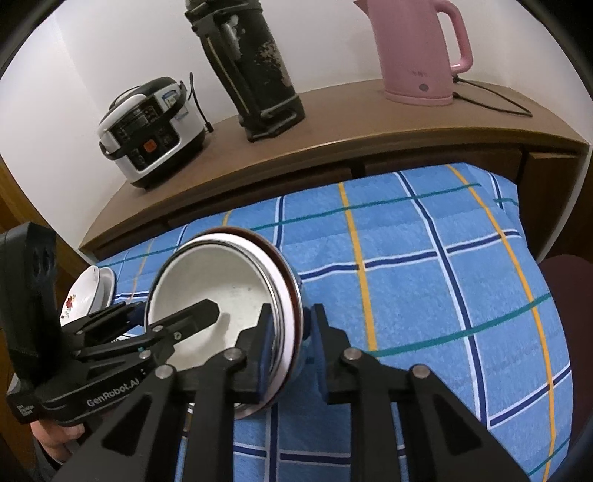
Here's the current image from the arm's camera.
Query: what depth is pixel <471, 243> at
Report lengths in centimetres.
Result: 16.3 centimetres
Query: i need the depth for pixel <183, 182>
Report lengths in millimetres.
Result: 339 millimetres
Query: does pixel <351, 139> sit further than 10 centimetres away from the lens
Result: yes
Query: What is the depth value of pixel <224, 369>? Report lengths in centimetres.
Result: 6.9 centimetres
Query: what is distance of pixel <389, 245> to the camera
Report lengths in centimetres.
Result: 19.4 centimetres
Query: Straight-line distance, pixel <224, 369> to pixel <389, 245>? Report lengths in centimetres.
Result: 17.5 centimetres
